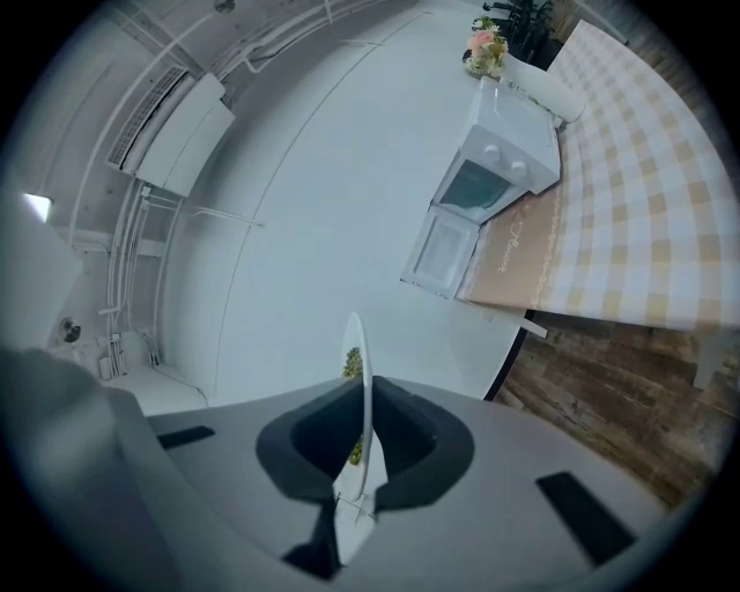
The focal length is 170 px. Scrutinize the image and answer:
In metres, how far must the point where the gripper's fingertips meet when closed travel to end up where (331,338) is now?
1.02

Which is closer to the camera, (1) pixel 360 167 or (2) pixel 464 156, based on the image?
(2) pixel 464 156

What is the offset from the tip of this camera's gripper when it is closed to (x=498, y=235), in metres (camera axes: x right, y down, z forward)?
(0.456, -0.251, 0.401)

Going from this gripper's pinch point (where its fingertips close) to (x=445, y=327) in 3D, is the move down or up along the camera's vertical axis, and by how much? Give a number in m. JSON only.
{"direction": "down", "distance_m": 0.162}

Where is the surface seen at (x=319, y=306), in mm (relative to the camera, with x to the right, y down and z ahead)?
(-310, 91, 1069)

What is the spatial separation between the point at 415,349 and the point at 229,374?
150.9cm

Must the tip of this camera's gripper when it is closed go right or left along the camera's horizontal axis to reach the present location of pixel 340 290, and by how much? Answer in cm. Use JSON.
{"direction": "left", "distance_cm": 16.8}

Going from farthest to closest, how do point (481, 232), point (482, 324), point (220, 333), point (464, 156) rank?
1. point (220, 333)
2. point (482, 324)
3. point (481, 232)
4. point (464, 156)

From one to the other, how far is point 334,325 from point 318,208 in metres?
0.76

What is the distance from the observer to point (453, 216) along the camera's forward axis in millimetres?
651

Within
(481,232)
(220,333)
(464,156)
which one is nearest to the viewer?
(464,156)

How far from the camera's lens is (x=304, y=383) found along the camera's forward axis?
110.1 centimetres

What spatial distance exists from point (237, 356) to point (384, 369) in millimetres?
1144

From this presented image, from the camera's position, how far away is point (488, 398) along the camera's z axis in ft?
3.24

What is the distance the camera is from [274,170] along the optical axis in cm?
107.0

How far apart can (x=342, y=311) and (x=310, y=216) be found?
0.65m

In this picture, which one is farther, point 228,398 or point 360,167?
point 228,398

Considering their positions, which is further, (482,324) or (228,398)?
(228,398)

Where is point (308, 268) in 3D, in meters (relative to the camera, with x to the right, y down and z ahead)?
(-0.387, -0.151, 1.067)

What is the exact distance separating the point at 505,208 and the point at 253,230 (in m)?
1.47

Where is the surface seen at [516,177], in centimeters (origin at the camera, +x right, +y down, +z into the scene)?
(36.9, -28.9, 31.3)

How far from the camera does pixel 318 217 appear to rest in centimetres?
105.1

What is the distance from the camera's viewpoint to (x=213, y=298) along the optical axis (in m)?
1.15

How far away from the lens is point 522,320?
84.0 cm

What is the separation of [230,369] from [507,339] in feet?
6.92

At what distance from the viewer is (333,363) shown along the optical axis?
3.531 ft

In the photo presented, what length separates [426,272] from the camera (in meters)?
0.70
